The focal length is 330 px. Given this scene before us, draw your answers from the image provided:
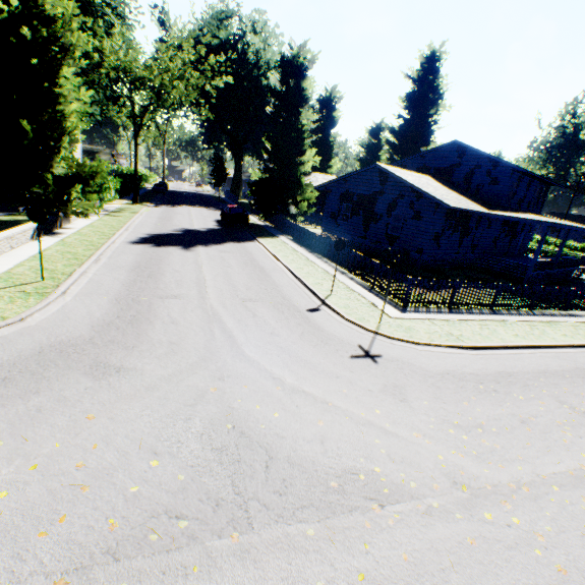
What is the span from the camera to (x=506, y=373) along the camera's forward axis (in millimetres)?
9301

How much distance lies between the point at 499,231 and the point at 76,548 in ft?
110

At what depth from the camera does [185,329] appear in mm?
8847

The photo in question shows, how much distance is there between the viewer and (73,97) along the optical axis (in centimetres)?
1573

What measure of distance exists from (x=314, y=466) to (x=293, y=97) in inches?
1182

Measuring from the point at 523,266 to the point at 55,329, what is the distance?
30703 mm

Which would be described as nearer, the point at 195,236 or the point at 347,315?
the point at 347,315

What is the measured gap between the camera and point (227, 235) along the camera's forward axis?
24315 mm

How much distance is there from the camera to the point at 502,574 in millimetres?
4033

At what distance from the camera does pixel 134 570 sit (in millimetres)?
3455

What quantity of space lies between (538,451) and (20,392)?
9.55 metres

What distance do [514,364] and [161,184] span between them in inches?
2159

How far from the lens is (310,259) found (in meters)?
19.8

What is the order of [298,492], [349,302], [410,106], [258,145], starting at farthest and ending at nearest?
[258,145]
[410,106]
[349,302]
[298,492]

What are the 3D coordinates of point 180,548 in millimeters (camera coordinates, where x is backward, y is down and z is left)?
(-3721, 2926, 1283)

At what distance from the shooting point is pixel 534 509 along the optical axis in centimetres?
502

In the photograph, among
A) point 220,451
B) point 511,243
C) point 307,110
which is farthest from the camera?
point 307,110

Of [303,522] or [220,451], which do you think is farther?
[220,451]

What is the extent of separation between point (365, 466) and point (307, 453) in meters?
0.95

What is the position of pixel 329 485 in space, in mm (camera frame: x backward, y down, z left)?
(-4833, 2849, -533)

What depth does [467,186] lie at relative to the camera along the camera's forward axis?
29.1 m

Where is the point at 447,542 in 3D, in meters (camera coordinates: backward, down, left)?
(-4.30, 3.26, -2.01)

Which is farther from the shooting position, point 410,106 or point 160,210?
point 410,106
